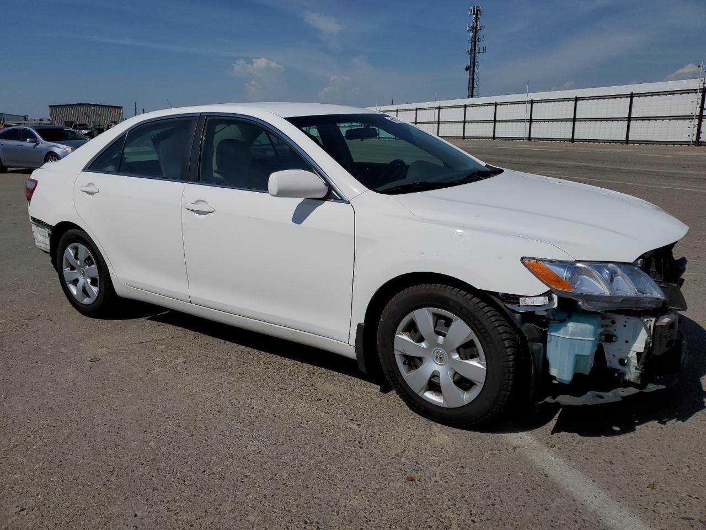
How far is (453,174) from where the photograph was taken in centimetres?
380

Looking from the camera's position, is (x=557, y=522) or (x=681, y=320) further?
(x=681, y=320)

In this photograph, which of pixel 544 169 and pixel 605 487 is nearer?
pixel 605 487

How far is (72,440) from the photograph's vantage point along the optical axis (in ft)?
9.84

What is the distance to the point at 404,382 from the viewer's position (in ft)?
10.2

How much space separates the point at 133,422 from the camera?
3162mm

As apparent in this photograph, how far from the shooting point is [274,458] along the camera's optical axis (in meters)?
2.81

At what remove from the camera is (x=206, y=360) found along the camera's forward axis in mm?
3967

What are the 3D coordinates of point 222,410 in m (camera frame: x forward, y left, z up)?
(3.29, 0.73, -0.81)

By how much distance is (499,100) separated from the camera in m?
36.7

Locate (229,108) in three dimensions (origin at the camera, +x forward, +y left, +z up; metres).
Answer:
(3.96, 0.83, 1.05)

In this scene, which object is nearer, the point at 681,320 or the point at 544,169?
the point at 681,320

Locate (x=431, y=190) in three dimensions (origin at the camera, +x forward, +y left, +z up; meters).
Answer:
(3.35, -0.44, 0.42)

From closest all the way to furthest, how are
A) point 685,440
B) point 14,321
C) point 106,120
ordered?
point 685,440, point 14,321, point 106,120

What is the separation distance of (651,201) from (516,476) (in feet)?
27.6

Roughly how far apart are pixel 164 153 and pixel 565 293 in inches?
114

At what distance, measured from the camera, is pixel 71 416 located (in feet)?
10.6

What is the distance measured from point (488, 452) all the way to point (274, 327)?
1.45m

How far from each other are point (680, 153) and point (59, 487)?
23934 millimetres

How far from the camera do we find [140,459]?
2818mm

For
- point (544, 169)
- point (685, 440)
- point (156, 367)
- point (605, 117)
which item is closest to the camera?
point (685, 440)

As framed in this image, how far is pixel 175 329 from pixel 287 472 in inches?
87.0

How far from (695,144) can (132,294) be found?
88.8ft
